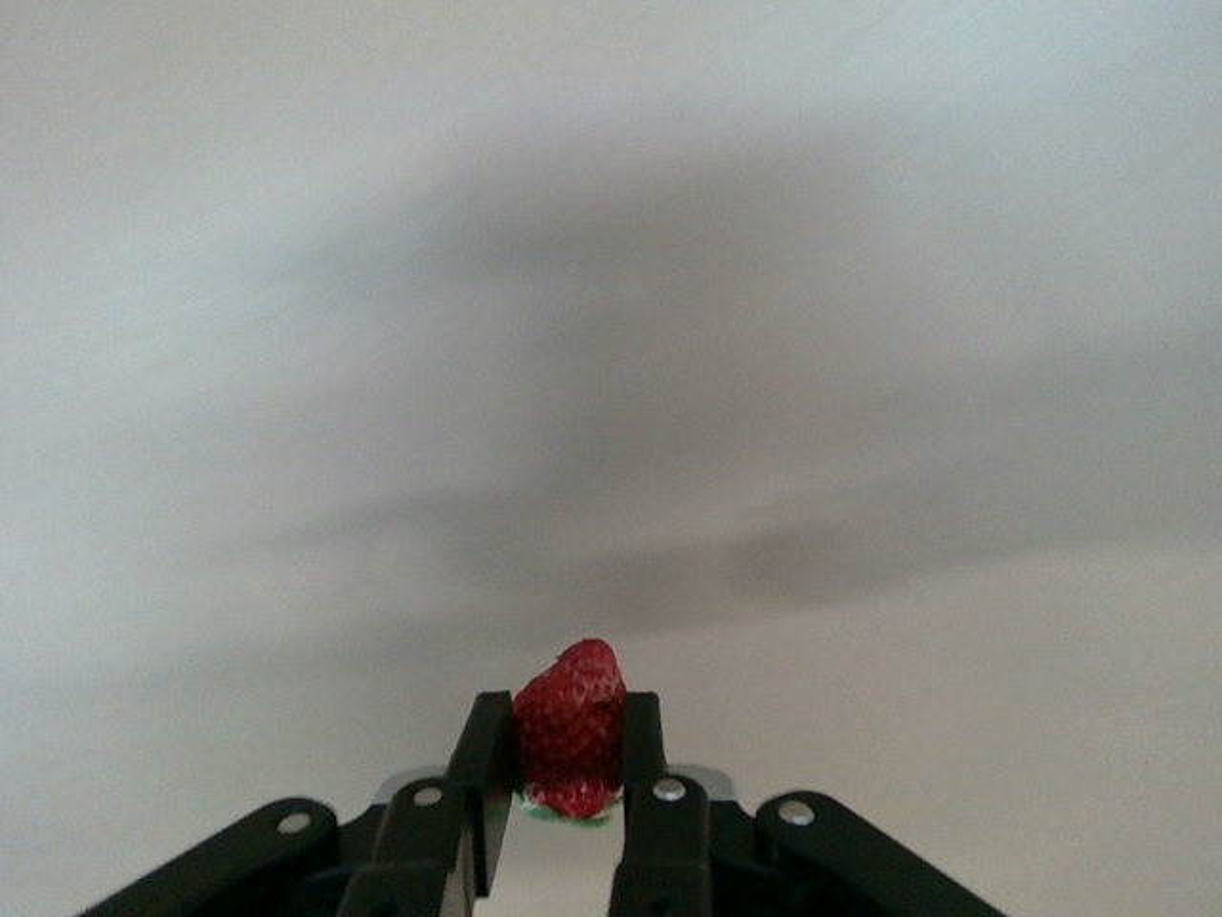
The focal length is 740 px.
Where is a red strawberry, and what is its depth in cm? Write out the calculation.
Pixel: (569, 707)
Opposite edges: (569, 648), (569, 816)
Apparent size = 816 − 648 = 168 px
Actual size ≈ 3.3 cm
Distance from the camera = focal length × actual size / apparent size = 740 × 3.3 / 168 = 14.5 cm
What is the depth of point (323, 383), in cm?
21.8
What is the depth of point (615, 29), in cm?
16.3
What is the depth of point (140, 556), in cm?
26.6
